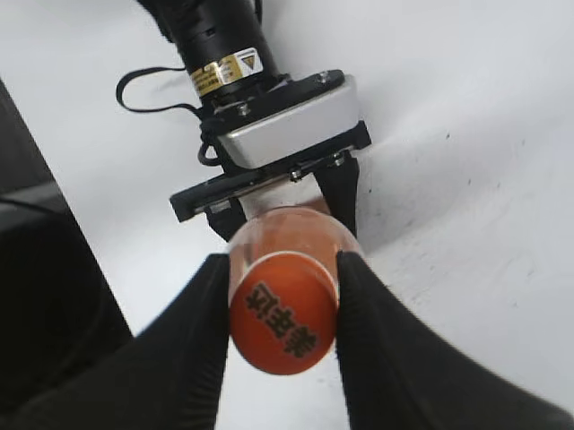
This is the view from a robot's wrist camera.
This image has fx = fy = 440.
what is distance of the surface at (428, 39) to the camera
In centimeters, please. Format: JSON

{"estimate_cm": 33.9}

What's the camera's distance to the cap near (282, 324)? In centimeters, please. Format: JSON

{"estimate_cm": 10.7}

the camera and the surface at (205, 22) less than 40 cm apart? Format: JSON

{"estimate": true}

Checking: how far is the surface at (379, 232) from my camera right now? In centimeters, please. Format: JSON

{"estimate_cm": 34.5}

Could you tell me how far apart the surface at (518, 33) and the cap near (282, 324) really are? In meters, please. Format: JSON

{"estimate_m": 0.322}

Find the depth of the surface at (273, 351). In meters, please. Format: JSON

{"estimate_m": 0.108}

